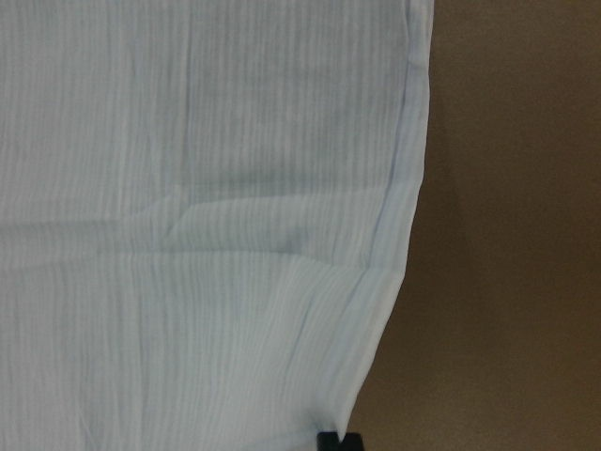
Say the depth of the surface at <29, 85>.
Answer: 25 centimeters, roughly.
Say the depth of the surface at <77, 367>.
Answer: 25 centimeters, roughly.
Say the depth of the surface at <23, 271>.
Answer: 25 centimeters, roughly.
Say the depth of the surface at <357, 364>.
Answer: 18 centimeters, roughly.
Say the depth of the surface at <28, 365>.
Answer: 26 centimeters, roughly.
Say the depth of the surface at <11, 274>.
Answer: 25 centimeters, roughly.
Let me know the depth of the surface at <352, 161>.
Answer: Roughly 23 centimeters from the viewpoint.
